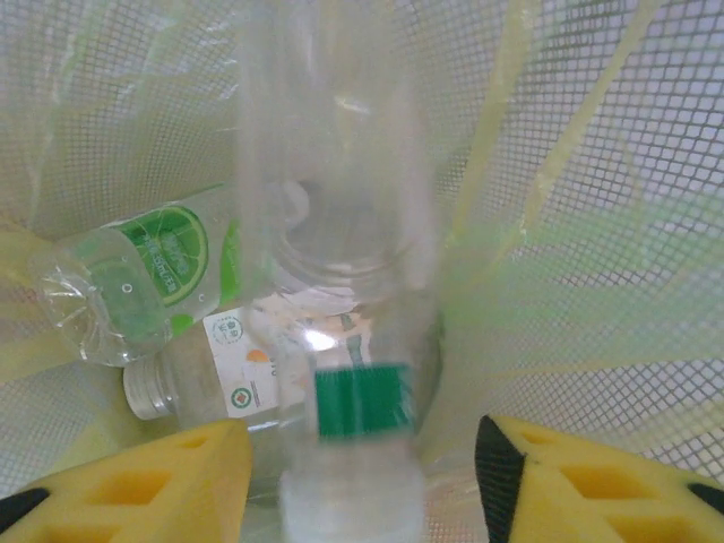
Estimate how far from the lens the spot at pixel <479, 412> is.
226 mm.
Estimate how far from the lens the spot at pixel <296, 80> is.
186 mm.
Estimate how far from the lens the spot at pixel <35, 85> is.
142 mm.
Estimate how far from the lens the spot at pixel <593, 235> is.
148 mm.
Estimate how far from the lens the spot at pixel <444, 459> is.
228 mm.
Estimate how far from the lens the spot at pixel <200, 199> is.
230 mm.
